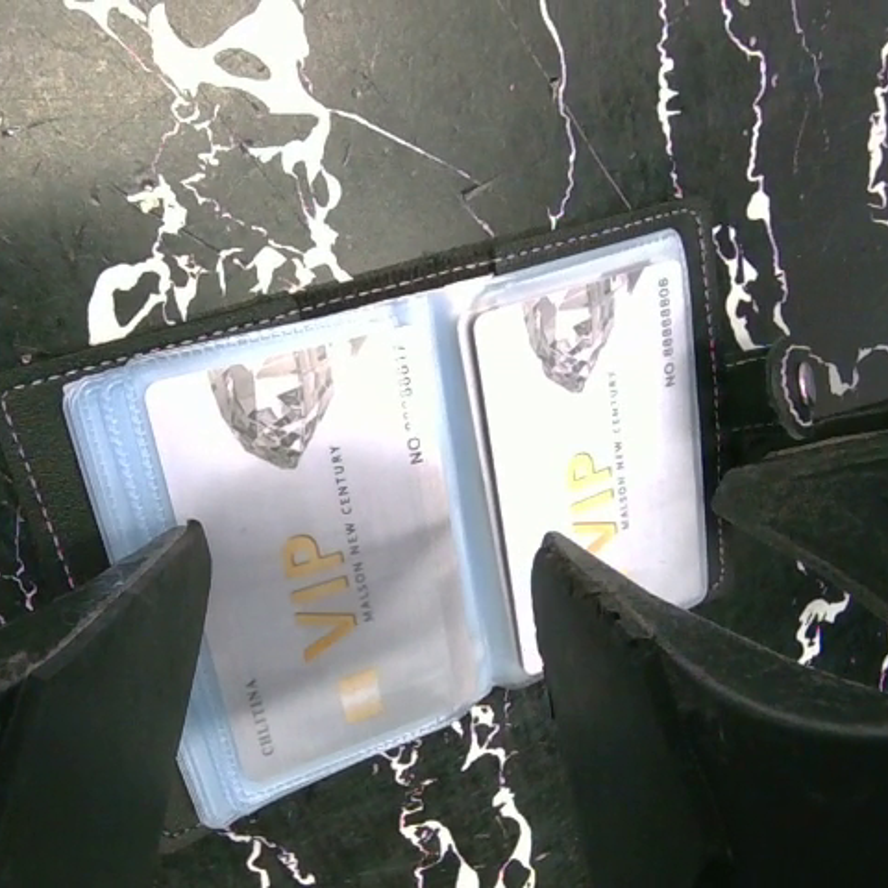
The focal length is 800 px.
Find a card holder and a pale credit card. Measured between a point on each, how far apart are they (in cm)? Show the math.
Card holder: at (393, 420), depth ≈ 16.0 cm
Pale credit card: at (295, 433), depth ≈ 15.4 cm
Difference in the image plane ≈ 1.9 cm
Depth difference = 16.0 − 15.4 = 0.6 cm
Distance = √(difference in the image plane² + depth difference²) = √(1.9² + 0.6²) = 2.0 cm
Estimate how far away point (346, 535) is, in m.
0.163
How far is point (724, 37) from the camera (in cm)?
17.6
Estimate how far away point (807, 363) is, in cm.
21.0
